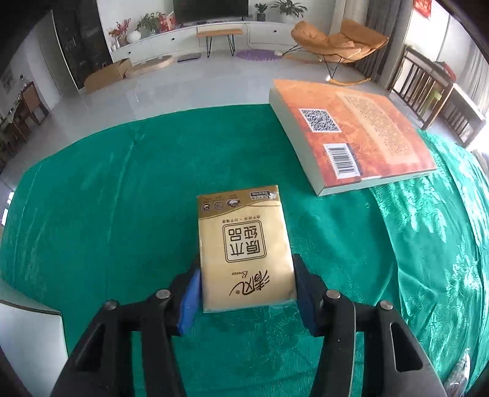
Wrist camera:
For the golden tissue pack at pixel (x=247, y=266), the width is 1.9 inches.
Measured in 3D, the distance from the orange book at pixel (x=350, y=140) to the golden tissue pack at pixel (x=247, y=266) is 5.2 inches.
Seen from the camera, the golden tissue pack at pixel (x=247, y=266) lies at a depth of 3.7 inches.
